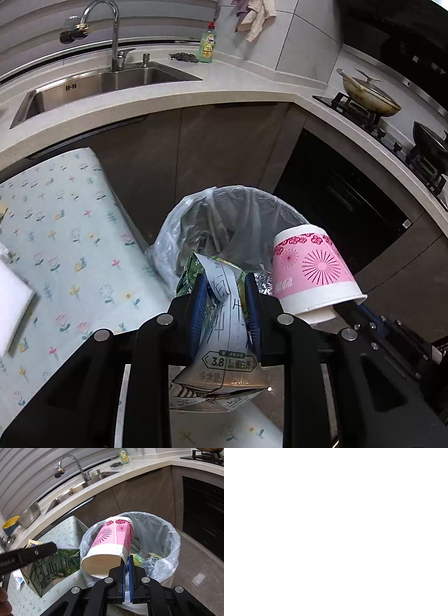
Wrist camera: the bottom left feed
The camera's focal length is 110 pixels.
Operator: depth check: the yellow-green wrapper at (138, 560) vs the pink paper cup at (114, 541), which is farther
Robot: the yellow-green wrapper
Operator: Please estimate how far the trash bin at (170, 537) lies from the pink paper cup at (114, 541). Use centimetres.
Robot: ~17.3 cm
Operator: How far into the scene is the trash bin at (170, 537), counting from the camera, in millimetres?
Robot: ~246 mm
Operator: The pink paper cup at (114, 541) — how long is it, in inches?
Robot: ~4.0 in
